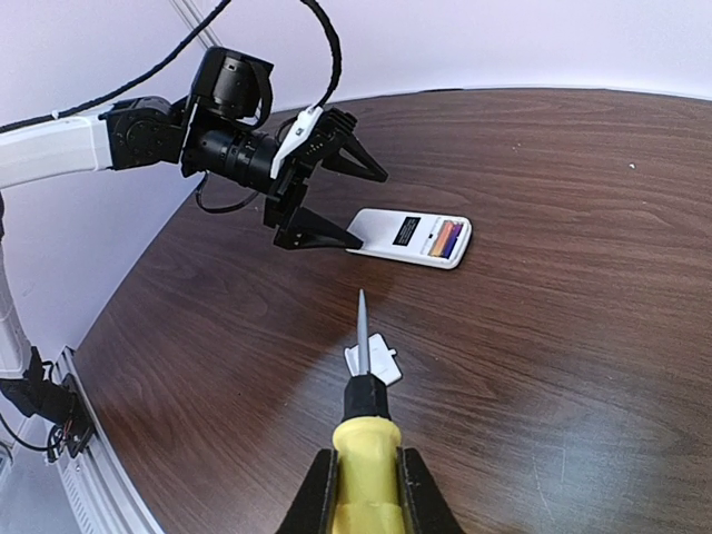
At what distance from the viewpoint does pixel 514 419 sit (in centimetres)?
23.5

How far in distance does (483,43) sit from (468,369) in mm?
469

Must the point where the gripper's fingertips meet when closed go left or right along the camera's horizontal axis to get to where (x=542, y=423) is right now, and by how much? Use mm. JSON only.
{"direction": "right", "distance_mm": 123}

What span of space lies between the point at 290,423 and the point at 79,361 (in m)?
0.530

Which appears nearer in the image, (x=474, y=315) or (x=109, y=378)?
(x=474, y=315)

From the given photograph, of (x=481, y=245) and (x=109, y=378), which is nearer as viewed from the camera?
(x=481, y=245)

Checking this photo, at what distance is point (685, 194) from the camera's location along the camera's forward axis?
0.265m

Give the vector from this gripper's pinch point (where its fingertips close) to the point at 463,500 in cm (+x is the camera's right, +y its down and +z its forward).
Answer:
(6.7, 10.5, 12.3)

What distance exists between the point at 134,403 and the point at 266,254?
27.5 centimetres

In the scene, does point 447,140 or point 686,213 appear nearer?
point 686,213

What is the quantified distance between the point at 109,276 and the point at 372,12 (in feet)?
2.345

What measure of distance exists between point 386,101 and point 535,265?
0.431m

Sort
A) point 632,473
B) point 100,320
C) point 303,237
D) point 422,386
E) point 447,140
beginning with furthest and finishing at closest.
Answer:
point 100,320
point 447,140
point 303,237
point 422,386
point 632,473

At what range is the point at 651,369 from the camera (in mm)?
206

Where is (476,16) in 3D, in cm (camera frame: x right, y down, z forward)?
(16.7, -35.9, 44.7)

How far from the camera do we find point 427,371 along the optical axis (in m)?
0.290

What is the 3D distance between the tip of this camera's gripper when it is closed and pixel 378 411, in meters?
0.016

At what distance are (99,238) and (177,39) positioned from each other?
47.8 cm

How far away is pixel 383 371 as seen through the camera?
1.000 feet

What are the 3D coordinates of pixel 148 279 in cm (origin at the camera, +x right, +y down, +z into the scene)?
(-37.8, 2.7, 59.9)

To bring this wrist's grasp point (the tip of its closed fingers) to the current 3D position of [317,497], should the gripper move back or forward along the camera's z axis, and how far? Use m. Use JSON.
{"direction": "back", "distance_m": 0.025}

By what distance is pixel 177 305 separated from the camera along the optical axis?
0.504m

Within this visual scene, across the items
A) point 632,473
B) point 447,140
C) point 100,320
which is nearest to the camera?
point 632,473

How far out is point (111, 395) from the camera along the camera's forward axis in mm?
451

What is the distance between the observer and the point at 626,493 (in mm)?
167

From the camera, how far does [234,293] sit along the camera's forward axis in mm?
460

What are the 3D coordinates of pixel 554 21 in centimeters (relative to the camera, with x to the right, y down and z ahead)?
(26.0, -32.7, 38.9)
